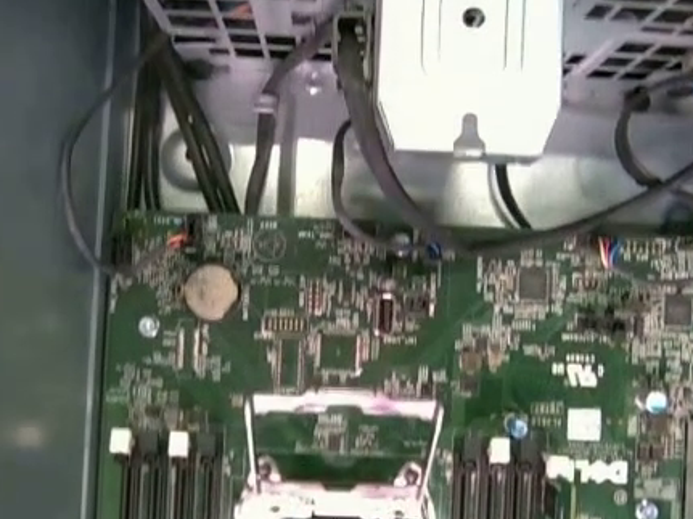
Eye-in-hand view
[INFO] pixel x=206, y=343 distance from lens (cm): 24.0
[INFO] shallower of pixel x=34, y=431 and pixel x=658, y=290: pixel x=34, y=431
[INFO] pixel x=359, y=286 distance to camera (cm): 24.3
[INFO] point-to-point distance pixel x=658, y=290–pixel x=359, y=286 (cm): 11.7
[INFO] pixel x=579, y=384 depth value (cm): 24.4
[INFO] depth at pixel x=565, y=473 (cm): 22.1
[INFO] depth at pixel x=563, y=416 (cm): 24.3
